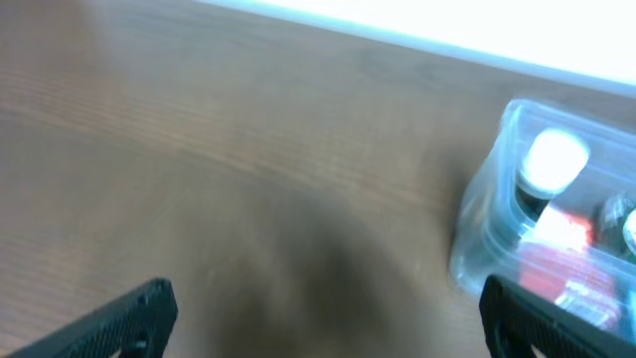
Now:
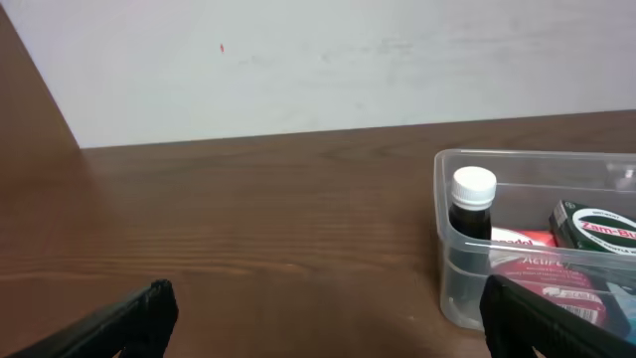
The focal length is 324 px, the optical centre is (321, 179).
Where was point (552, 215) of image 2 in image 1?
[600, 204]
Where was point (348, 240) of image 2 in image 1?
[367, 163]
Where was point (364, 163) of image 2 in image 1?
[401, 79]
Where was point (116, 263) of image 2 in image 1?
[107, 119]
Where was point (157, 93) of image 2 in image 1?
out of view
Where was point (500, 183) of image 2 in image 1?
hidden
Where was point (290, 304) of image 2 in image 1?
[294, 217]
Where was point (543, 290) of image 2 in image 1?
[566, 284]
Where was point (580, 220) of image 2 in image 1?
[634, 222]
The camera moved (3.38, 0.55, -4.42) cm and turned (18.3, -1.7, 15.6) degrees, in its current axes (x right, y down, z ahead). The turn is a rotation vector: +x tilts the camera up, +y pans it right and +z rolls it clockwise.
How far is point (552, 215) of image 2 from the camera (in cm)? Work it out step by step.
Same point in image 1: (600, 204)
Lens distortion: small
With the camera's turn undone = (600, 204) rotated by (-18.3, 1.7, -15.6) degrees = (639, 229)
Shift in x = 639 - 552 = 87 px
Pixels from centre = 639 - 321 = 318 px
Depth = (focal length * move right - pixels from centre * move ahead) / shift = (324 * 3.38 - 318 * (-4.42)) / 87 = (1095.12 - (-1405.56)) / 87 = 2500.68 / 87 = 28.7 cm
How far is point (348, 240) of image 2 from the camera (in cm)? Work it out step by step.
Same point in image 1: (367, 163)
Lens distortion: small
With the camera's turn undone = (367, 163) rotated by (-18.3, 1.7, -15.6) degrees = (387, 254)
Shift in x = 387 - 348 = 39 px
Pixels from centre = 387 - 321 = 66 px
Depth = (focal length * move right - pixels from centre * move ahead) / shift = (324 * 3.38 - 66 * (-4.42)) / 39 = (1095.12 - (-291.72)) / 39 = 1386.84 / 39 = 35.6 cm
